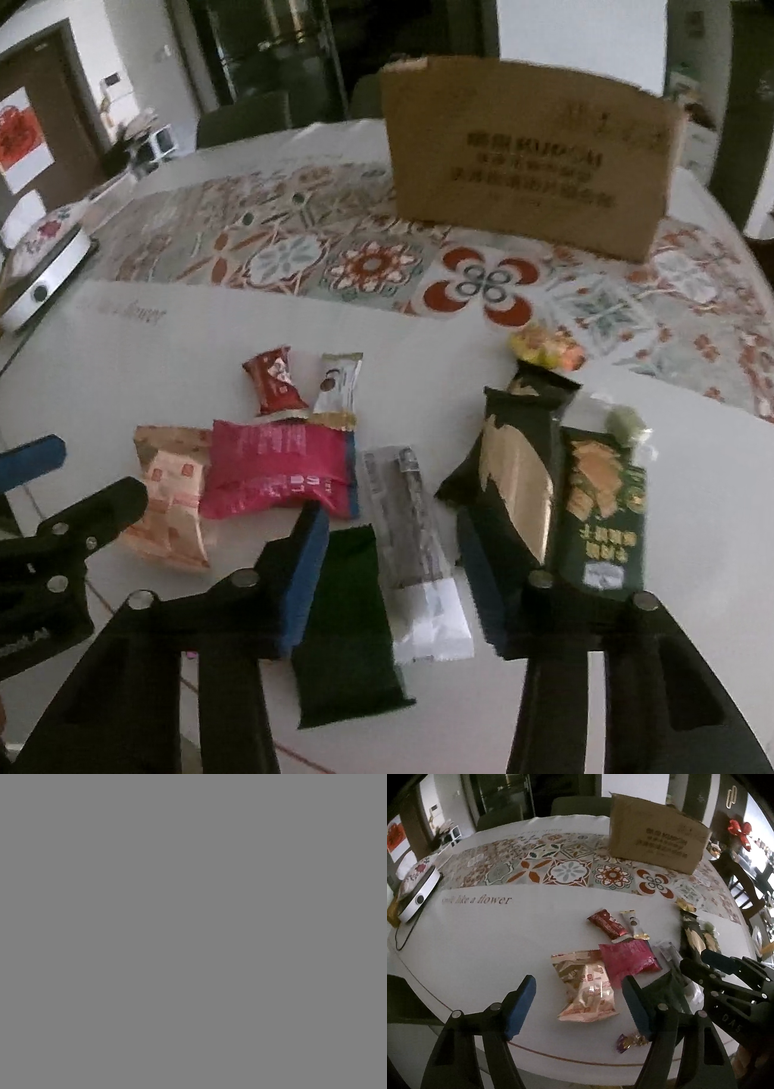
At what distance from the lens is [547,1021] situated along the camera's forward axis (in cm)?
14.9

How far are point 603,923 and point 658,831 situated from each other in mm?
242

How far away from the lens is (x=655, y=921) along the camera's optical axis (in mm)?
213

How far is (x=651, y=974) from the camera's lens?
0.171m

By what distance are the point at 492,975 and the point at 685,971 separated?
0.777 ft

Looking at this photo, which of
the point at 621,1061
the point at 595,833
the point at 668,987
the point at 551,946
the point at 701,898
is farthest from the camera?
the point at 595,833

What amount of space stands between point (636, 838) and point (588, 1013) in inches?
12.86

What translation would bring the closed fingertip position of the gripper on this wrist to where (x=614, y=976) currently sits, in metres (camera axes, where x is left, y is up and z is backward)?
(-0.040, -0.006, -0.026)

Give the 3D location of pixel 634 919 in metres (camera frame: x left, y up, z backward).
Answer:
(-0.081, 0.028, -0.203)

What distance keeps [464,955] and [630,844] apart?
15.25 inches

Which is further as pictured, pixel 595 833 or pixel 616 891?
pixel 595 833

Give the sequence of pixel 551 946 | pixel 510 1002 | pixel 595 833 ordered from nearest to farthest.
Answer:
pixel 510 1002 → pixel 551 946 → pixel 595 833

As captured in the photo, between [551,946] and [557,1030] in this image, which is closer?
[557,1030]

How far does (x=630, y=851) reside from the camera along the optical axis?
0.917ft

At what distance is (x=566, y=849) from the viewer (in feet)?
1.092

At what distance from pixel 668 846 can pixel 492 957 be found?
0.403m

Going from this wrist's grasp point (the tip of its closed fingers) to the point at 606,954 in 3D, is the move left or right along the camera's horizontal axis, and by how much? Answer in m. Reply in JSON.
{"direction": "right", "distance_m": 0.032}

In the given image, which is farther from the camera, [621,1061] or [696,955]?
[696,955]

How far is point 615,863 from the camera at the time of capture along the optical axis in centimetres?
29.5

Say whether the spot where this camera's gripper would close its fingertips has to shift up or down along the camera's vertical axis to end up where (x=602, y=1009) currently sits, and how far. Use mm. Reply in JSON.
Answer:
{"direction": "down", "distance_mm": 39}

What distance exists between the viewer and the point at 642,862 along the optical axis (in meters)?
0.299

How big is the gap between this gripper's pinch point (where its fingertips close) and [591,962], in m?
0.030

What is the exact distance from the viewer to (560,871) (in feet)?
0.922

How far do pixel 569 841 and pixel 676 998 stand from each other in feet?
1.452

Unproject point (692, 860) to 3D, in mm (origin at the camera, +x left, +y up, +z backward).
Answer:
(-276, 190, -244)

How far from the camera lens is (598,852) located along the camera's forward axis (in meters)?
0.319

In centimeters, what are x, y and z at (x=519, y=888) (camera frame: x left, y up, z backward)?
(11.5, 9.7, -26.1)
